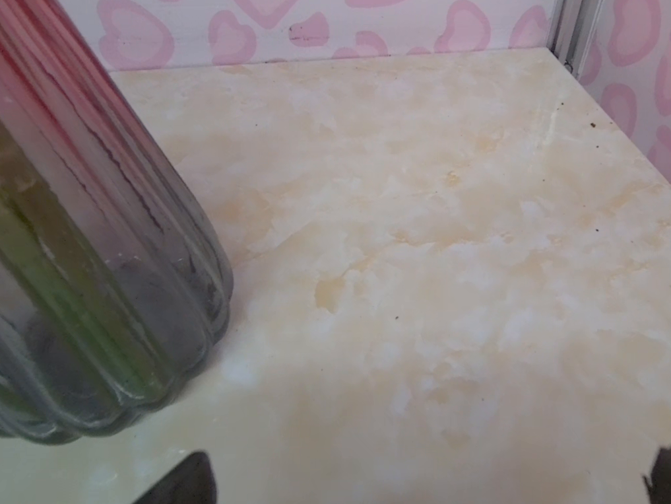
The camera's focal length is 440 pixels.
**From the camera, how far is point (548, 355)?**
about 20.0cm

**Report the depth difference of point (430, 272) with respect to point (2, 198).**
about 10.8cm

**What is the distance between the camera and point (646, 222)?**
about 24.7cm

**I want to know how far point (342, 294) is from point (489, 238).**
about 9.2cm

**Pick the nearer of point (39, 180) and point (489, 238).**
point (39, 180)

